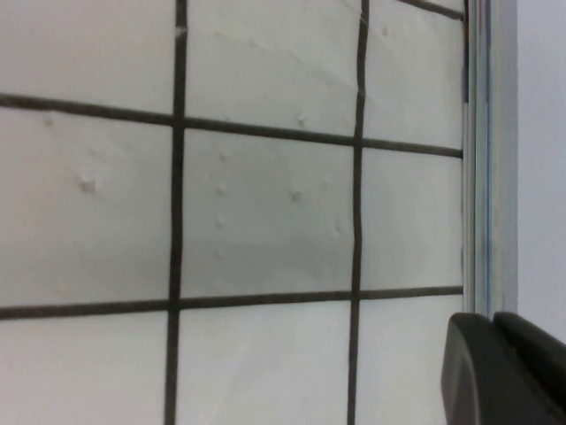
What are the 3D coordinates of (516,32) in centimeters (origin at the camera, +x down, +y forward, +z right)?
(-6.3, 18.0, 7.9)

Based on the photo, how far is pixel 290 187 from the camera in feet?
0.464

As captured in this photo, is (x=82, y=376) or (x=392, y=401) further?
(x=392, y=401)

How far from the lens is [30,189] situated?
11.2 cm

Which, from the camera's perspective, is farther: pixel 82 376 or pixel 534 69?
pixel 534 69

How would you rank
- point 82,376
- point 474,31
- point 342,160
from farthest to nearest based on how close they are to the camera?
point 474,31 → point 342,160 → point 82,376

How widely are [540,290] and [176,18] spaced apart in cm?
14.3

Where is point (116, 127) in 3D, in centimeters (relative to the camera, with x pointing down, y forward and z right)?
(-2.1, 12.0, -3.7)

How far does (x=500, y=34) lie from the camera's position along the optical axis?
6.94 inches

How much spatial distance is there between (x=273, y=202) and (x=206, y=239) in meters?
0.021

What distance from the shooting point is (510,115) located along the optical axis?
0.176 meters

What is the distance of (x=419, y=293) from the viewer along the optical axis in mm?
162

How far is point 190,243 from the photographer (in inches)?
5.03

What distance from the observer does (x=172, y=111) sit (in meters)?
0.126

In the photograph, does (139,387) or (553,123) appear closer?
(139,387)

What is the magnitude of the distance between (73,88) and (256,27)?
0.048m

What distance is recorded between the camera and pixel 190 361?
0.417 feet

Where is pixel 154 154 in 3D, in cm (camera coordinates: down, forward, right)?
(-1.5, 12.4, -2.9)

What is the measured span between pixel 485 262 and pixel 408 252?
2.9 centimetres

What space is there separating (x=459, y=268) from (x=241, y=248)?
0.248ft

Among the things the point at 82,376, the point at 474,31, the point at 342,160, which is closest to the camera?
the point at 82,376

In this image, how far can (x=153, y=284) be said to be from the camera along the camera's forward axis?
12.3 centimetres

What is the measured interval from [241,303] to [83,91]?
6.1cm
